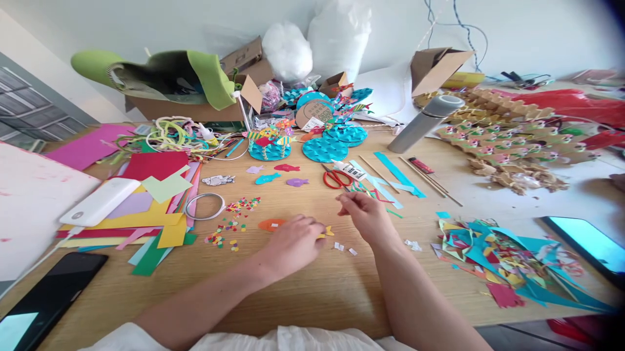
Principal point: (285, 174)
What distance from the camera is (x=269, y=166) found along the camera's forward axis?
0.466 metres

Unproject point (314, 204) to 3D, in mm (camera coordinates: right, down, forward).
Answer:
(72, 98, 377)

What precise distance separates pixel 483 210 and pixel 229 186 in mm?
638

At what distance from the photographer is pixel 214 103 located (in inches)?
14.20

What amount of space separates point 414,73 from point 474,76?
417 millimetres

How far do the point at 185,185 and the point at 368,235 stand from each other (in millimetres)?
443

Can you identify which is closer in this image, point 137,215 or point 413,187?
point 137,215

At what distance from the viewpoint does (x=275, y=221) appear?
34.9cm

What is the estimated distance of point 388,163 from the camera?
47.9 cm

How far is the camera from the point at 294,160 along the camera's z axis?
48.4 cm

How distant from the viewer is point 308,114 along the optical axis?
22.72 inches

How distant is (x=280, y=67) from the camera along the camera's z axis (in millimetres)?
619

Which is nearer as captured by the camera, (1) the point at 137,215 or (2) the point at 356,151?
(1) the point at 137,215

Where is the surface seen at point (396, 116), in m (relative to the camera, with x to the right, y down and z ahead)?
(0.470, -0.330, 0.648)

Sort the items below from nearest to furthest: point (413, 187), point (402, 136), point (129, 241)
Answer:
point (129, 241) < point (413, 187) < point (402, 136)

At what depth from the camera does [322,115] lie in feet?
1.913

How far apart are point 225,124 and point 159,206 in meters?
0.424

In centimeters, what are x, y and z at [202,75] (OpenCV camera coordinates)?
(-17.4, -27.7, 31.9)

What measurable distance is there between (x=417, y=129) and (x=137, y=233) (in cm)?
78.5

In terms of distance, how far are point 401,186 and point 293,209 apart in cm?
30.8

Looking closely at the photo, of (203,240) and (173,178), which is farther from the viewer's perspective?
(173,178)

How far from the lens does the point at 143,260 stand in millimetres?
293

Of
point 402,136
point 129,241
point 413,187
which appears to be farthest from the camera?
point 402,136
